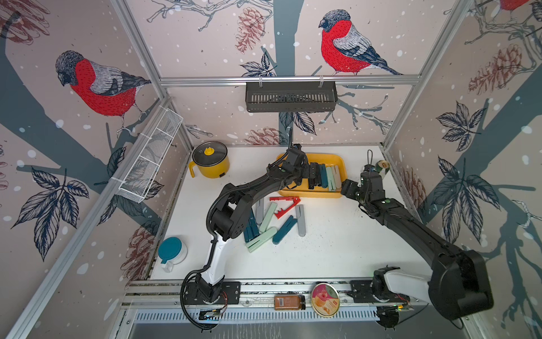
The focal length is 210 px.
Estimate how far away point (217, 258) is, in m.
0.597
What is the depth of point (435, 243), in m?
0.467
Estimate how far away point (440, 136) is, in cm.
81.2
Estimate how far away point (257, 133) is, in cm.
122.1
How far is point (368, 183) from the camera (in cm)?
67.5
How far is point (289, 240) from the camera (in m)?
0.875
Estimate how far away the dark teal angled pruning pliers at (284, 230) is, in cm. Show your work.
Real span ≈ 13.7 cm
Edge pixels: (274, 243), (294, 218)
Apparent span = √((294 - 274)² + (243 - 218)²) = 32 px
Distance = focal length × real span / apparent span = 210 × 13.7 / 32 = 89.9 cm
